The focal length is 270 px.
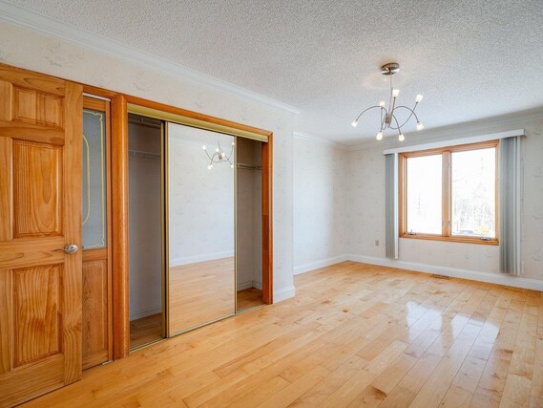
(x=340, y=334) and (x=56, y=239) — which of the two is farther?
(x=340, y=334)

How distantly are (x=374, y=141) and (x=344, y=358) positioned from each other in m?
4.56

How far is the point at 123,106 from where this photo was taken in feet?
7.77

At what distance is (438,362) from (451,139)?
13.0 ft

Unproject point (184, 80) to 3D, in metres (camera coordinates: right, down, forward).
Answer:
(-0.86, -1.23, 2.79)

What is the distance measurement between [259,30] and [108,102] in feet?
4.51

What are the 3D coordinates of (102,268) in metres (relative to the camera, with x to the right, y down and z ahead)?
(-1.38, 0.52, 2.31)

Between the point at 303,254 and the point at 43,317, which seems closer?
the point at 43,317

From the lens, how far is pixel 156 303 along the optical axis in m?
3.27

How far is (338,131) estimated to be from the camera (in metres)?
5.02

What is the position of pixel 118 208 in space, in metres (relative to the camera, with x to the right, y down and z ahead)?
(-1.27, 0.04, 2.35)

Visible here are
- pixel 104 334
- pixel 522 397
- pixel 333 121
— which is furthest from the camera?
pixel 333 121

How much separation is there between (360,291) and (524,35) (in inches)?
131

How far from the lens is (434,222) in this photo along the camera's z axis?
16.7ft

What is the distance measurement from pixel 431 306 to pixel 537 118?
3.22 m

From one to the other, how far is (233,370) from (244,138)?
8.16 feet

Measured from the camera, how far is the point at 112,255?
2.35 metres

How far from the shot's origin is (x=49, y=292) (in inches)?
77.9

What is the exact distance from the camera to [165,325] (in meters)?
2.74

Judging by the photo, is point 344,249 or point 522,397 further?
point 344,249

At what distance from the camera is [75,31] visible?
7.02ft

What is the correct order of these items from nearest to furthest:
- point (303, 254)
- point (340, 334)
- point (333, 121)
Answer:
point (340, 334), point (333, 121), point (303, 254)

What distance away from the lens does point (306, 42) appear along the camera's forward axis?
225cm
